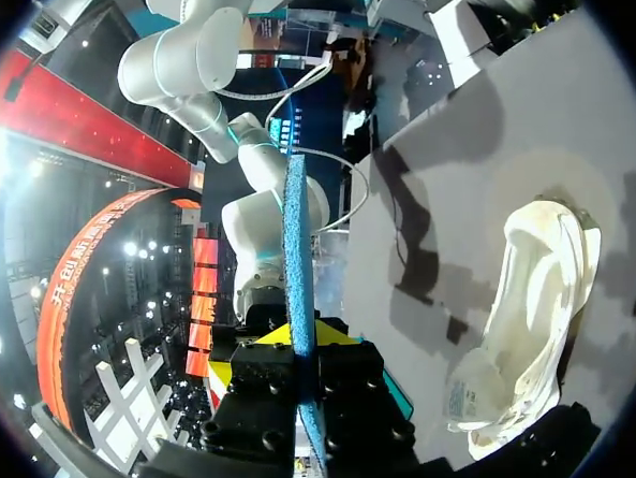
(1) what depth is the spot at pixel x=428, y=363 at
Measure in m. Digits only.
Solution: 0.340
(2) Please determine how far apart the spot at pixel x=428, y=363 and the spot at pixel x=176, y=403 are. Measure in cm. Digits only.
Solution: 777.7
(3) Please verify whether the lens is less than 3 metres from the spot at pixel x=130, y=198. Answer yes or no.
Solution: no
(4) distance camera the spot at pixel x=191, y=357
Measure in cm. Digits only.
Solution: 583.2
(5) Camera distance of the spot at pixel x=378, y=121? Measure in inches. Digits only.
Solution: 93.8
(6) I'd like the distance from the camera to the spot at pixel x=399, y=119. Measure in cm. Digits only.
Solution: 188.2
